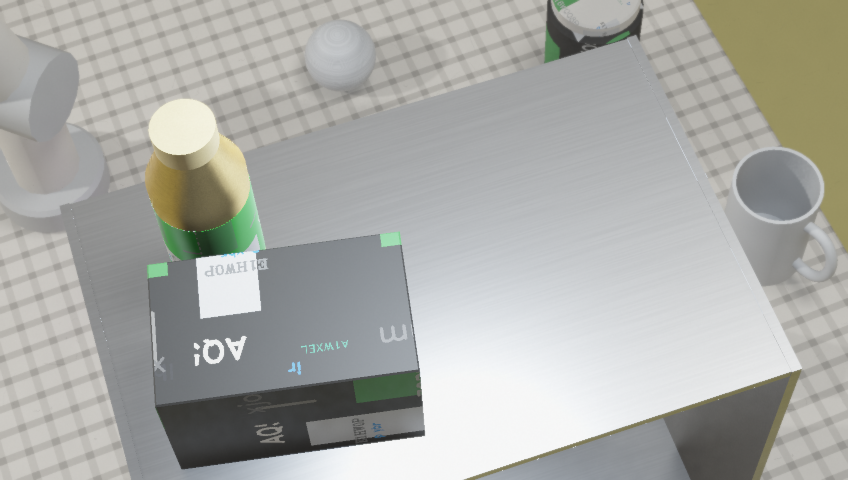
The box at [285, 350] is roughly 4.7 inches across.
Edge to edge, the ball spans 2.6 inches.
The real width of the bottle is roughly 1.8 inches.
